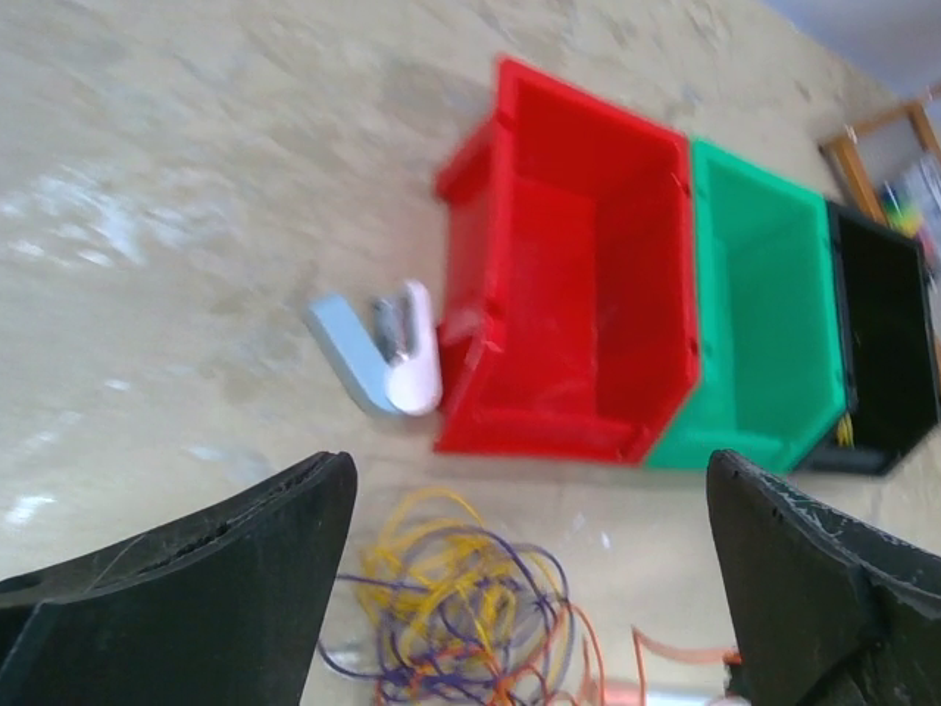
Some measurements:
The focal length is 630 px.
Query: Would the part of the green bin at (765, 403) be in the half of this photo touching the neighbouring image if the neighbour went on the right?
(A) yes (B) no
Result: (A) yes
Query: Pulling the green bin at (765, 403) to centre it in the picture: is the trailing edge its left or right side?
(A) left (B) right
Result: (B) right
